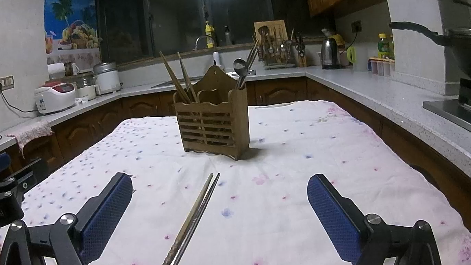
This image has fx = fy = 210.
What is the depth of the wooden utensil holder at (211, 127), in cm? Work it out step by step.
Actual span ≈ 16.0 cm
Edges: (176, 115), (247, 111)
Apparent span = sqrt((247 - 176)^2 + (115 - 111)^2) = 71 px
Depth = focal length * actual span / apparent span = 210 * 16.0 / 71 = 47.3 cm
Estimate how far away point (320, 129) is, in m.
0.484
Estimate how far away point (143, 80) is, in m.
2.146
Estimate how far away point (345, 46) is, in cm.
160.8
